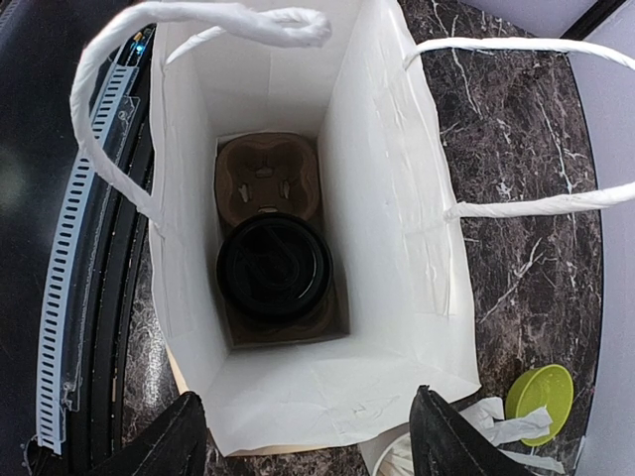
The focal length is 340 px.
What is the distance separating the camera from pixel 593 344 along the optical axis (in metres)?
0.41

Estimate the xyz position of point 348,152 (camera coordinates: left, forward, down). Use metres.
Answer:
(-0.031, 0.256, -0.067)

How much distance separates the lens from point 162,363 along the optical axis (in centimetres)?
33.8

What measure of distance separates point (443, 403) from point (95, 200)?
1.361ft

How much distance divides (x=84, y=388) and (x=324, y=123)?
40.3cm

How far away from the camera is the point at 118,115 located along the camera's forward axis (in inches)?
14.89

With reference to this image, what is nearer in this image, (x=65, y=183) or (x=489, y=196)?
(x=65, y=183)

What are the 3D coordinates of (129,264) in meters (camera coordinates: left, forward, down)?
(0.207, 0.356, 0.030)

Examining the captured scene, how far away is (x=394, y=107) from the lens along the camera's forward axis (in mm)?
172

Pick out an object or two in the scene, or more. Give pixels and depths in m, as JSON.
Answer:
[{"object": "green lid", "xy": [541, 398], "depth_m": 0.366}, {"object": "bag", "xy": [377, 198], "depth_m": 0.215}, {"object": "cardboard carrier", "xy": [266, 179], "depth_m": 0.387}]

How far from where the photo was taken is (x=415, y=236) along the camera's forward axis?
17.1 cm

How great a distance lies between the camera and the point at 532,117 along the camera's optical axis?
0.47m

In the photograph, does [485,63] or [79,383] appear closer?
[79,383]

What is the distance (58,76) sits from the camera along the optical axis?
0.38 m

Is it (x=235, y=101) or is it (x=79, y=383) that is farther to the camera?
(x=79, y=383)

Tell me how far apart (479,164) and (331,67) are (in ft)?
0.98

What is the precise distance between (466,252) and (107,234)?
1.458 ft

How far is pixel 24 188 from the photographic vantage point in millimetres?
344
